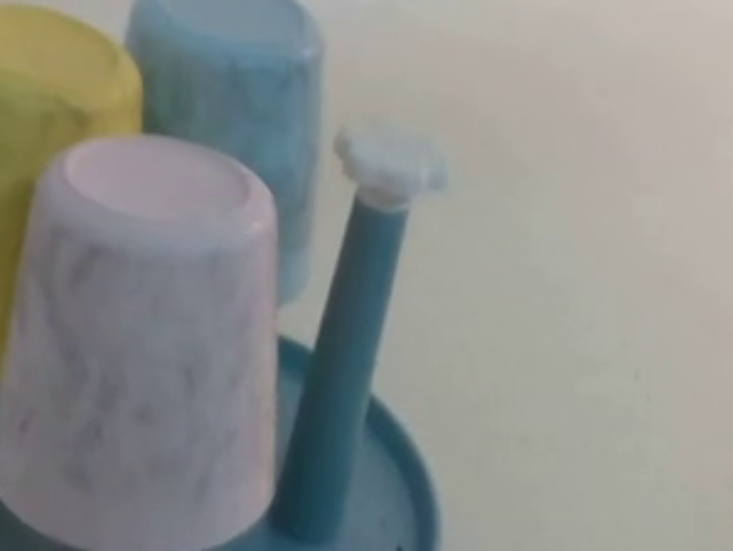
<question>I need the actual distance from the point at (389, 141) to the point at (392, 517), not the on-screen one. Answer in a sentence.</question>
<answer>distance from the point at (389, 141) to the point at (392, 517) is roughly 0.15 m</answer>
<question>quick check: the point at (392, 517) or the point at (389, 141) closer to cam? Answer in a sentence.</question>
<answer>Between the point at (392, 517) and the point at (389, 141), the lens is nearest to the point at (389, 141).</answer>
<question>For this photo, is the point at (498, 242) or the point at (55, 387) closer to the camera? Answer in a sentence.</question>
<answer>Of the point at (498, 242) and the point at (55, 387), the camera is closer to the point at (55, 387).</answer>
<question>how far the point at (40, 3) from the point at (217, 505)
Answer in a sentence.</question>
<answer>Between the point at (40, 3) and the point at (217, 505), the distance is 0.38 m.</answer>
